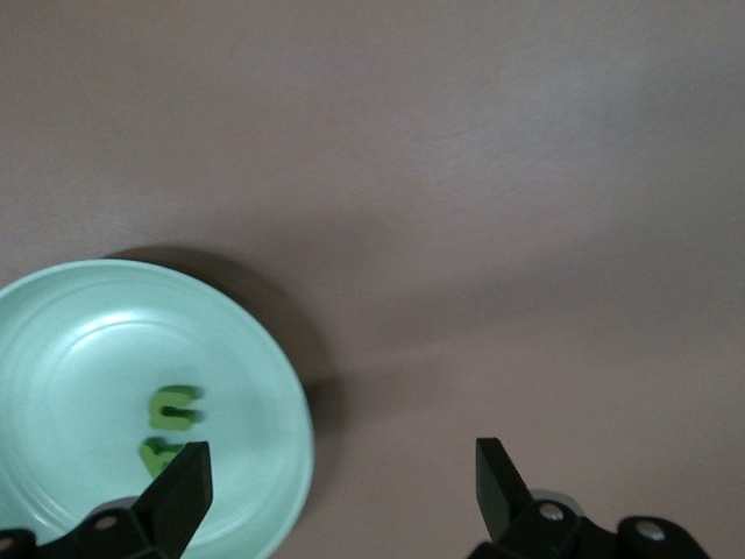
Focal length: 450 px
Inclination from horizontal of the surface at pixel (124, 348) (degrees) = 1
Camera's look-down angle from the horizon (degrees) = 80
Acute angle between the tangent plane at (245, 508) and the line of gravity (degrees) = 63
